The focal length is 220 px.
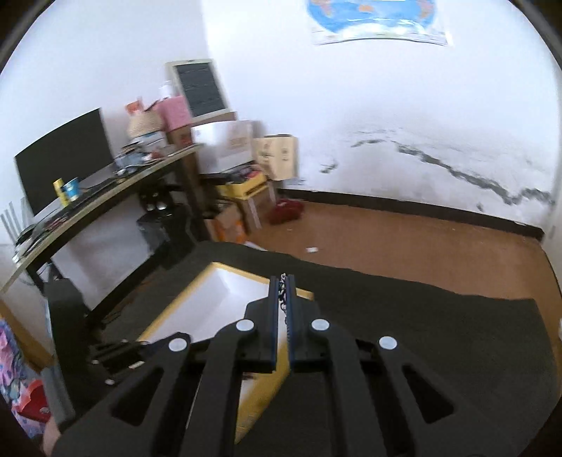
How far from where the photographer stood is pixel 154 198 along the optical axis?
1.059m

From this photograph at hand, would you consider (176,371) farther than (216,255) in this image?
No

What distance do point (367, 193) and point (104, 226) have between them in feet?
6.116

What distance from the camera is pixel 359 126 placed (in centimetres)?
128.2

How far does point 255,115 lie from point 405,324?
176.4cm

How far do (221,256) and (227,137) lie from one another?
95.6 centimetres

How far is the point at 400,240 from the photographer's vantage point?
1.234 m

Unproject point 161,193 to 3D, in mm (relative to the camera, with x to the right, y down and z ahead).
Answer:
(-682, -207, 1070)

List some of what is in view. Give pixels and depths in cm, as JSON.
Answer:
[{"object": "desk", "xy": [105, 196], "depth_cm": 61.1}, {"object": "box", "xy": [224, 281], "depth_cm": 50.9}]

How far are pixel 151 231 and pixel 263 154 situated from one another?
1.008m

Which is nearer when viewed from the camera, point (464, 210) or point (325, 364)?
point (325, 364)

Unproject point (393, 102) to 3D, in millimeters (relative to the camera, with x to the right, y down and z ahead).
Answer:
(715, -823, 1066)

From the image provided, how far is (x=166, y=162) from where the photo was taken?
829 mm

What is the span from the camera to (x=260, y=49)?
4.064 feet

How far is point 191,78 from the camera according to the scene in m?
1.303

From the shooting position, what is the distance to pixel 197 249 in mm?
738

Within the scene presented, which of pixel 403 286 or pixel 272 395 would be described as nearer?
pixel 272 395

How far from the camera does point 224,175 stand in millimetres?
1283
